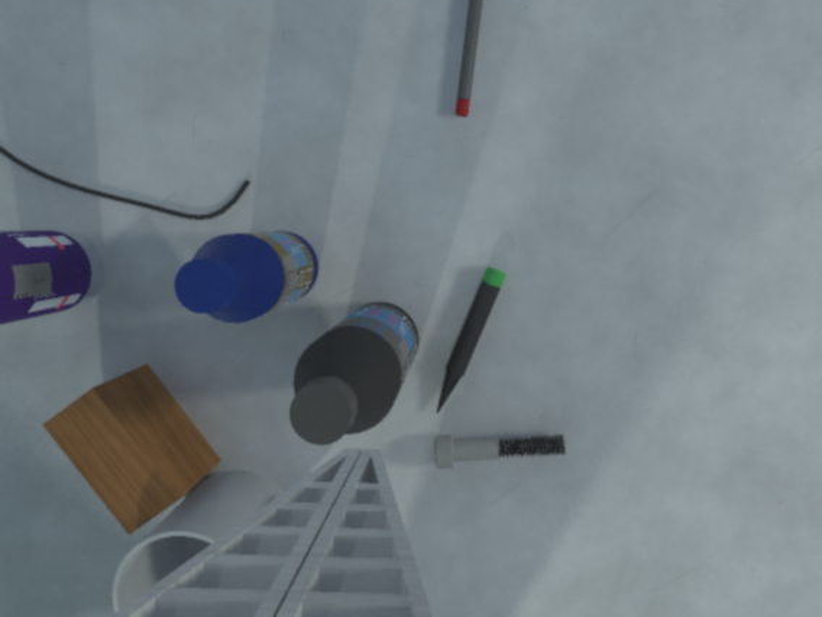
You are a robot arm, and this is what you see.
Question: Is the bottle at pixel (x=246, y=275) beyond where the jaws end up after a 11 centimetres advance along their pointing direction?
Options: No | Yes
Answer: Yes

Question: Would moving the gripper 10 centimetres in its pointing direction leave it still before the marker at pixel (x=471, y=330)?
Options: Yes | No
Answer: Yes

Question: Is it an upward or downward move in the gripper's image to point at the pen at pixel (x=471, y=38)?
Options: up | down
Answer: up

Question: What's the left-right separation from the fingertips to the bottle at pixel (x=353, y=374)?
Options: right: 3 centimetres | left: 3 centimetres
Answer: left: 3 centimetres

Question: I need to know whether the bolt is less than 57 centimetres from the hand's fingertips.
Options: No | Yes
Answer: Yes

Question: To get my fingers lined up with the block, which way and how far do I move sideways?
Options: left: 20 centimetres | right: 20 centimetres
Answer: left: 20 centimetres

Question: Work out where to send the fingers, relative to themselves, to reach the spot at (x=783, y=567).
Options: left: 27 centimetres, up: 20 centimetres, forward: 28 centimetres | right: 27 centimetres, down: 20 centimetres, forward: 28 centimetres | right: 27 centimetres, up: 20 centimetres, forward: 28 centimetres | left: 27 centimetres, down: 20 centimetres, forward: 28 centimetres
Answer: right: 27 centimetres, down: 20 centimetres, forward: 28 centimetres

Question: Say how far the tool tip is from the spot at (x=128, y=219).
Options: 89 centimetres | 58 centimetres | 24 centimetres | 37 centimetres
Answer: 37 centimetres

